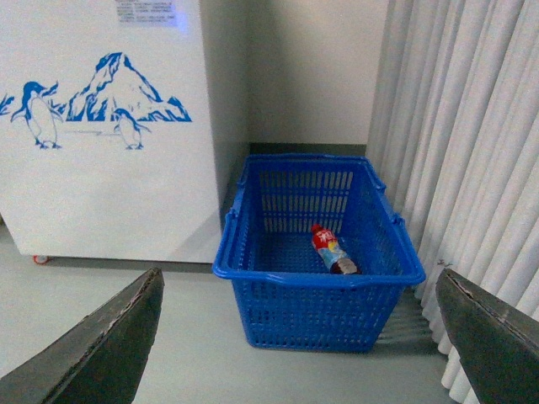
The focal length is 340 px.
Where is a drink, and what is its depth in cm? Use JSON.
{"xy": [334, 251], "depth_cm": 82.7}
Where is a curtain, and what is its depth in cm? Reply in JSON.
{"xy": [472, 151], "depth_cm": 53.4}
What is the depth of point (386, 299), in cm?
54.9
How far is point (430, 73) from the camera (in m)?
0.67
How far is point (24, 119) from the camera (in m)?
0.62
